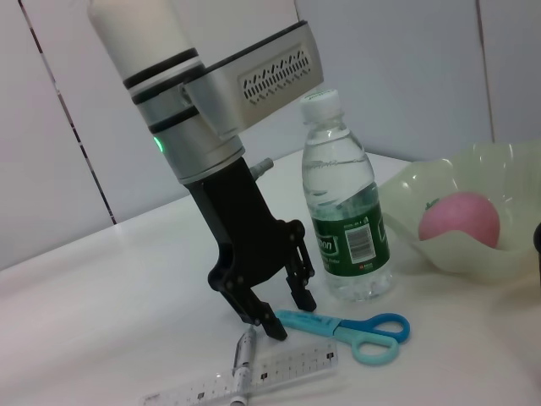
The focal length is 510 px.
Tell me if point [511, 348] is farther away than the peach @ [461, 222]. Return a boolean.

False

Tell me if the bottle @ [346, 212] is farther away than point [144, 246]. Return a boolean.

False

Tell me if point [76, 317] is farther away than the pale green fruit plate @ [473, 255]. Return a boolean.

True

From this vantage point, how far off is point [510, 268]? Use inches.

15.7

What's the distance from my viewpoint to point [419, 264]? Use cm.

47.7

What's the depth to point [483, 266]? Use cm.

40.4

